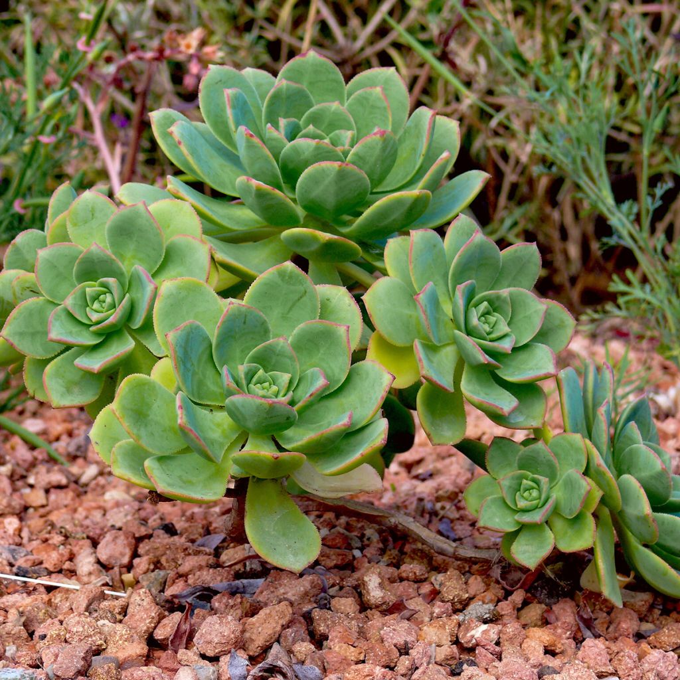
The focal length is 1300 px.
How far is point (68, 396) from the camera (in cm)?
55.2
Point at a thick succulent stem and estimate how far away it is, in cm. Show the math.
Position in the image: (398, 524)
Edge pixels: (300, 498), (496, 559)
Apparent size = sqrt((496 - 300)^2 + (559 - 498)^2) = 205 px
Physical size: about 9.8 cm
Distance = focal length * physical size / apparent size = 1300 * 9.8 / 205 = 62.1 cm
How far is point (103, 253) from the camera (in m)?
0.555
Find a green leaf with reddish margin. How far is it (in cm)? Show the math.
Position in the image: (279, 527)
Edge pixels: (250, 480), (305, 567)
Apparent size = sqrt((305 - 250)^2 + (567 - 480)^2) = 103 px
Physical size: about 4.3 cm
Distance = focal length * physical size / apparent size = 1300 * 4.3 / 103 = 54.3 cm
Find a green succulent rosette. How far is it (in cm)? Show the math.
Position in the image: (313, 166)
Edge pixels: (125, 188), (485, 179)
Apparent size = sqrt((485 - 125)^2 + (188 - 179)^2) = 360 px
Physical size: about 16.2 cm
Distance = focal length * physical size / apparent size = 1300 * 16.2 / 360 = 58.5 cm
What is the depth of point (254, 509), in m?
0.547
